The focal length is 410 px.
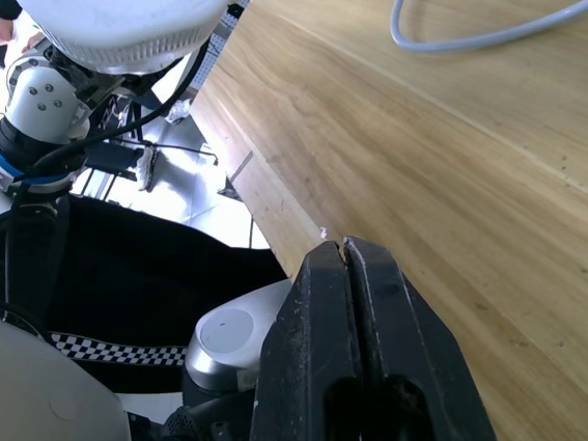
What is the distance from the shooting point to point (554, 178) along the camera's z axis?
0.674ft

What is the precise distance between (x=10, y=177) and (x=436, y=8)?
35.9cm

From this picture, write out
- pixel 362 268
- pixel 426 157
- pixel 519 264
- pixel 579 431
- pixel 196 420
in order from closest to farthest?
pixel 362 268
pixel 579 431
pixel 519 264
pixel 426 157
pixel 196 420

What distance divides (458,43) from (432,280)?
16.5 centimetres

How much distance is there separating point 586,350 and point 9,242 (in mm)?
418

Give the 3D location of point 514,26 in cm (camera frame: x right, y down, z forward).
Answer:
(14.2, -12.5, 24.9)

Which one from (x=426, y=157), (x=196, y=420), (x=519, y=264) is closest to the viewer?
(x=519, y=264)

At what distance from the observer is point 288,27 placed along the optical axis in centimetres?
47.2

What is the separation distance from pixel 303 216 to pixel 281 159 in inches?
3.12

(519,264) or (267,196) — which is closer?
(519,264)

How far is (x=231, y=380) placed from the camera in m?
0.40

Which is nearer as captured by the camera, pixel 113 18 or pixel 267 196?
pixel 113 18

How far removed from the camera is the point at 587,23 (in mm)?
219

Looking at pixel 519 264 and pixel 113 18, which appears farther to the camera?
pixel 519 264

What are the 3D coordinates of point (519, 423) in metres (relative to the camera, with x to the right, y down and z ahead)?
(0.106, 0.096, 0.187)

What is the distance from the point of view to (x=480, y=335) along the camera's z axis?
0.21 meters

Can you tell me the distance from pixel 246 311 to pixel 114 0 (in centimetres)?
36.2

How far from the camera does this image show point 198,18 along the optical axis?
9.8 centimetres

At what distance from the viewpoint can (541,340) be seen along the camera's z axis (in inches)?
7.44

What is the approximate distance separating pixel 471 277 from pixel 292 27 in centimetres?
36.6

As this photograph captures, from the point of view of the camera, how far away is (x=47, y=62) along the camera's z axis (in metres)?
0.28

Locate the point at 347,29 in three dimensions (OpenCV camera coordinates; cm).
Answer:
(5.2, -18.4, 38.1)

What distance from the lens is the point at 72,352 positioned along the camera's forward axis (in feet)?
1.97
